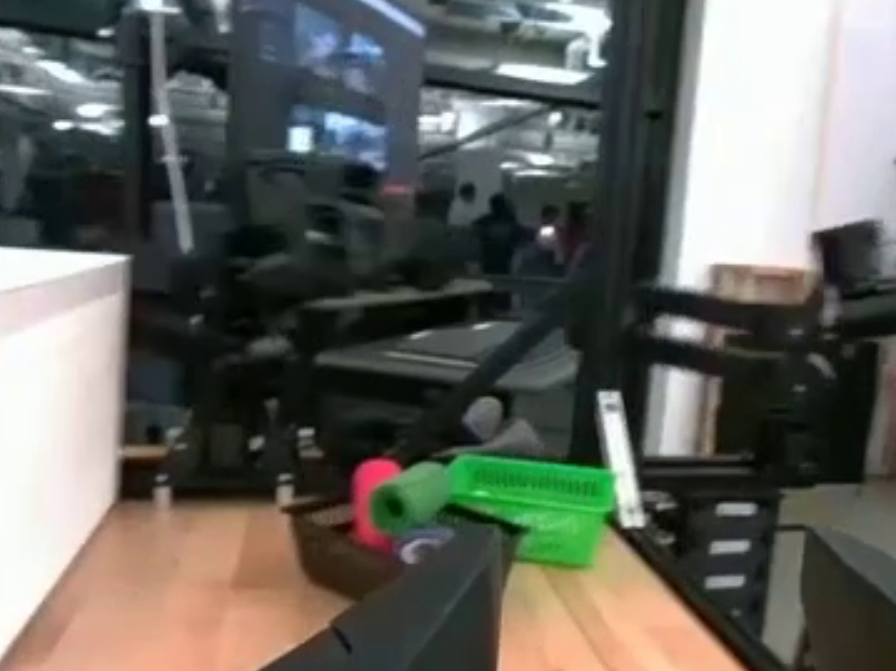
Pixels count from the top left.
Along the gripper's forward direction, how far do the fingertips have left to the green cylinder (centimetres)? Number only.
38.5

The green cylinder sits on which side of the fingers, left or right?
left

